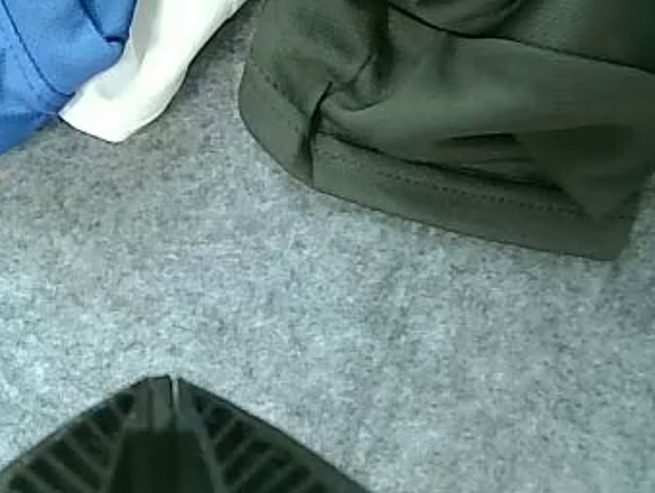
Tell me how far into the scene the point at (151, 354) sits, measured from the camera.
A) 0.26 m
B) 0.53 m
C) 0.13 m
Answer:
A) 0.26 m
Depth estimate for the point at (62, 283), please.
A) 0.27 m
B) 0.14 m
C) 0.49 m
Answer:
A) 0.27 m
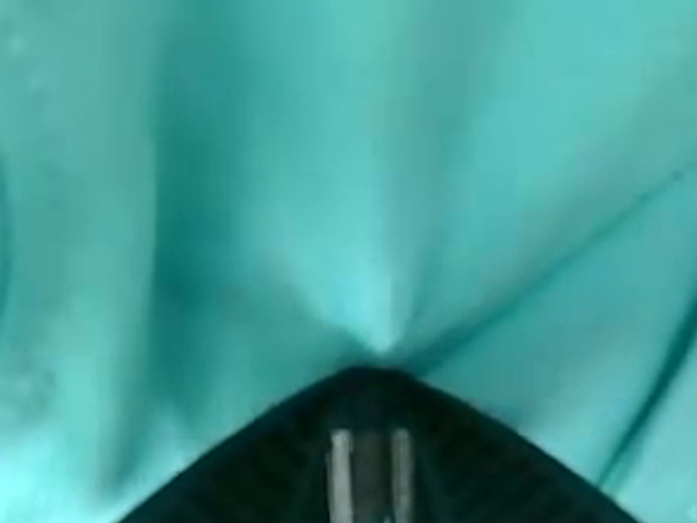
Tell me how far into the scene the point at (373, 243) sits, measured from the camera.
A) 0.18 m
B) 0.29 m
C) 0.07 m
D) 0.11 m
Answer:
D) 0.11 m
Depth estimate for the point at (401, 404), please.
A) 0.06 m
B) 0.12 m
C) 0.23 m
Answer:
B) 0.12 m
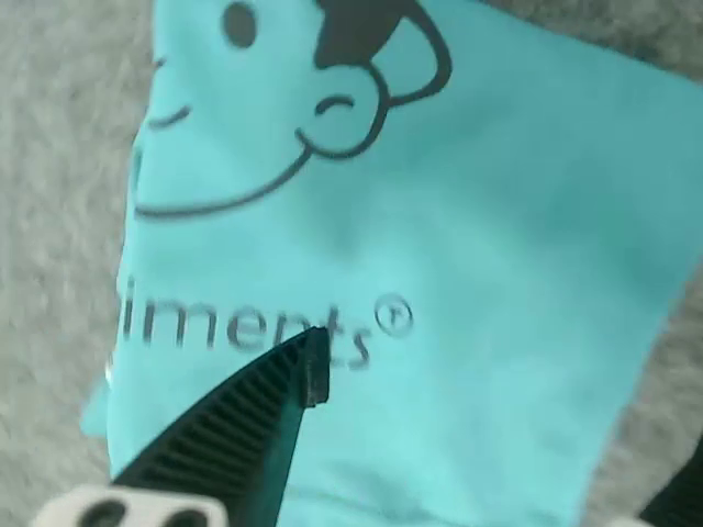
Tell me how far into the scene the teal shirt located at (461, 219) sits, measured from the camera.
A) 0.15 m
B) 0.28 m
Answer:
A) 0.15 m
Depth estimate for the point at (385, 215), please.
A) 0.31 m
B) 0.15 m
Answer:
B) 0.15 m
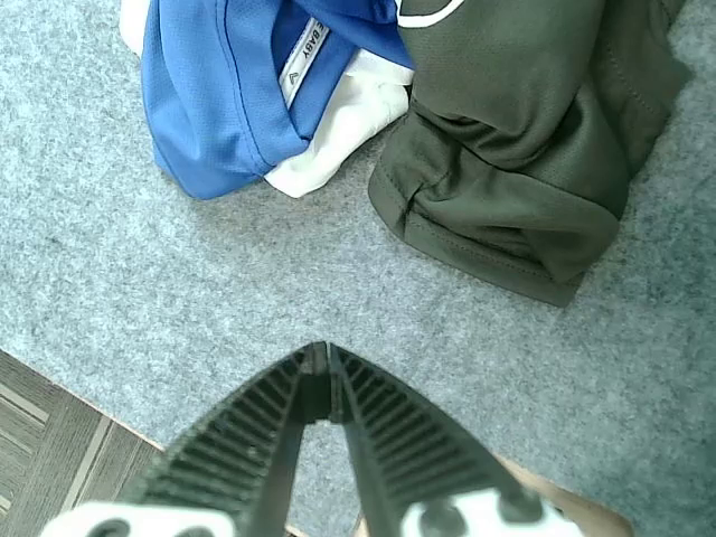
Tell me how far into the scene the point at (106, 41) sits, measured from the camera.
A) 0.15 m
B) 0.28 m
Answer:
B) 0.28 m
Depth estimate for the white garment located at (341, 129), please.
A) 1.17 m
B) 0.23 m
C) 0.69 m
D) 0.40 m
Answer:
B) 0.23 m
